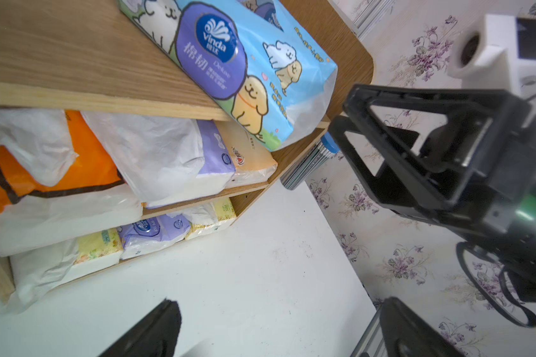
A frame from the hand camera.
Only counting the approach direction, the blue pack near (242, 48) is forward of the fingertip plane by 9 cm.
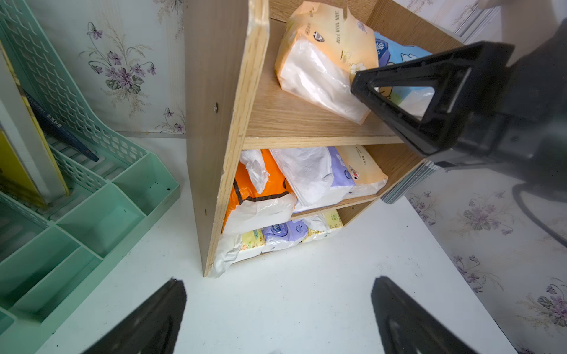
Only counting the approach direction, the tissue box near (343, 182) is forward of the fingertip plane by 19 cm.
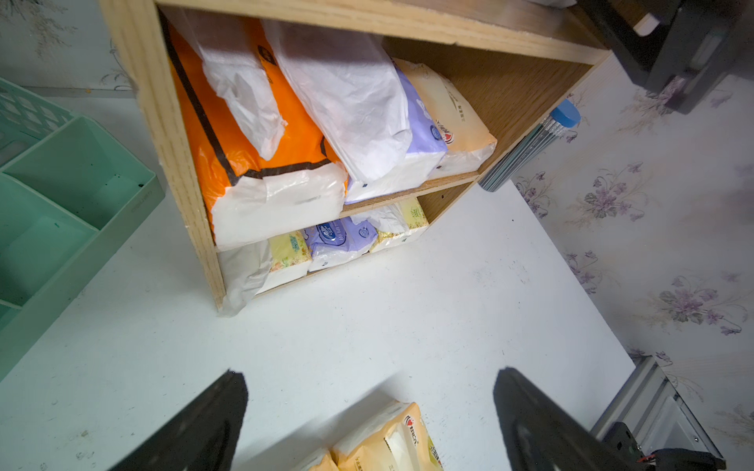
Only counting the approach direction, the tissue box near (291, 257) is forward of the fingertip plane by 20 cm.
